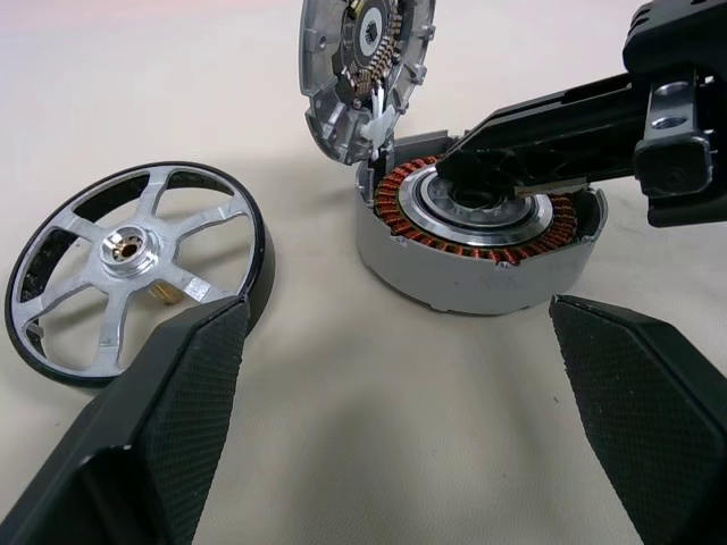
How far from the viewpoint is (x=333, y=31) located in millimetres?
132

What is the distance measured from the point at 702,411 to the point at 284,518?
0.092 metres

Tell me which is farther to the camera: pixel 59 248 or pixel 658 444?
pixel 59 248

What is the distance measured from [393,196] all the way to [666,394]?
123 mm

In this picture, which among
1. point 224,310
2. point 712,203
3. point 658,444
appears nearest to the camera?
point 658,444

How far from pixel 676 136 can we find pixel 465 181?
8.0 centimetres

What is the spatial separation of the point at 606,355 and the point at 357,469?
0.070m

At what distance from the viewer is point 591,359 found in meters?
0.086

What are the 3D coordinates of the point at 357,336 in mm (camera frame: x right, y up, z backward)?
(-2, -21, -152)

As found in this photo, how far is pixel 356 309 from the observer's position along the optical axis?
0.162m

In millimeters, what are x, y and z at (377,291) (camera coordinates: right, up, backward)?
(6, -6, -168)

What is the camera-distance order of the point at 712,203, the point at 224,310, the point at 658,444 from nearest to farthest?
the point at 658,444
the point at 224,310
the point at 712,203

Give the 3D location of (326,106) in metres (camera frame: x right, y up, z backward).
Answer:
(-0.011, 0.054, -0.142)

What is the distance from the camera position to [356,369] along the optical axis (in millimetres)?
142

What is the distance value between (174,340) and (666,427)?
7.6 centimetres

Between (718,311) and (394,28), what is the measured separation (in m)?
0.158

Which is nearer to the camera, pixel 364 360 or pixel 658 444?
pixel 658 444

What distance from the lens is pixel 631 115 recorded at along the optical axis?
11.9 cm

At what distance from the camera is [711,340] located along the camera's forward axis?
0.488ft

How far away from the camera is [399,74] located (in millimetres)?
181

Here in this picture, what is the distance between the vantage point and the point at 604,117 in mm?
123

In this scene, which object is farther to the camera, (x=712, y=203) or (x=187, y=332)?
(x=712, y=203)

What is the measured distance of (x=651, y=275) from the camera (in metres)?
0.173
